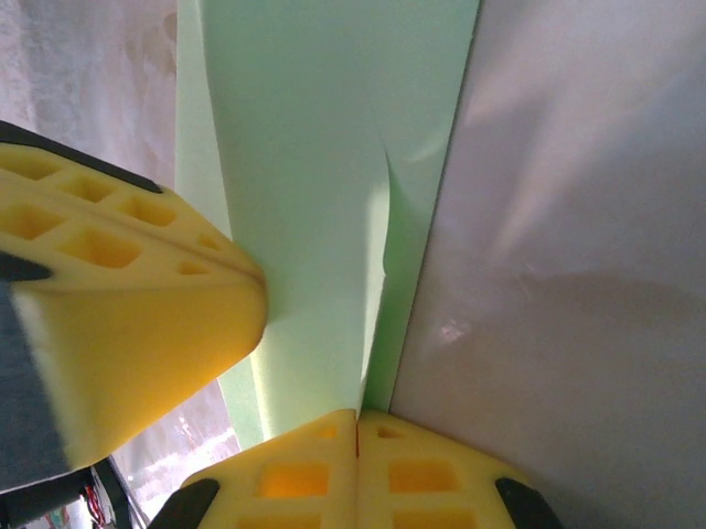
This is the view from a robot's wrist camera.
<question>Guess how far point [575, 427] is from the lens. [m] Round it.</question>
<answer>0.06</answer>
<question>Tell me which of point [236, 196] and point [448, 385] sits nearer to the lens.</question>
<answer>point [448, 385]</answer>
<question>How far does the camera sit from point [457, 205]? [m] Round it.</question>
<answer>0.07</answer>
